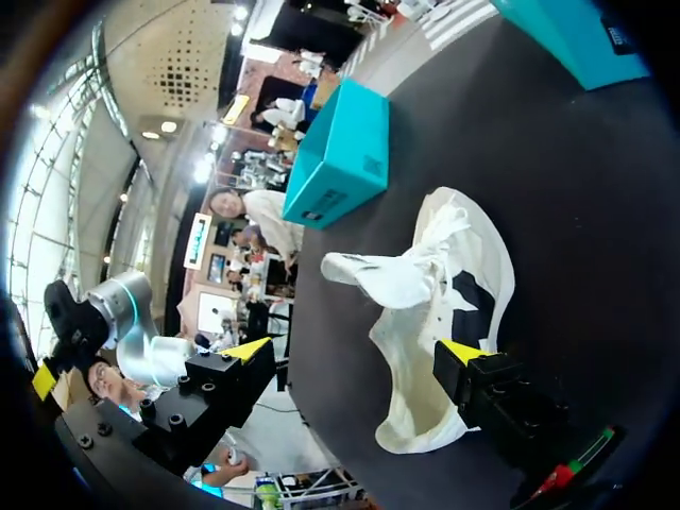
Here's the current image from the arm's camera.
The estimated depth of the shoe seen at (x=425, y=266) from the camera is 18.7 cm.
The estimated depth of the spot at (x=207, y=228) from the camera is 476.9 cm.
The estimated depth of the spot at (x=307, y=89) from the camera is 245.2 cm.
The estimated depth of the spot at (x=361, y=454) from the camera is 32.9 cm.
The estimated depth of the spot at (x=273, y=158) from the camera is 398.6 cm.
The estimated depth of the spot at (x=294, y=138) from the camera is 424.4 cm.
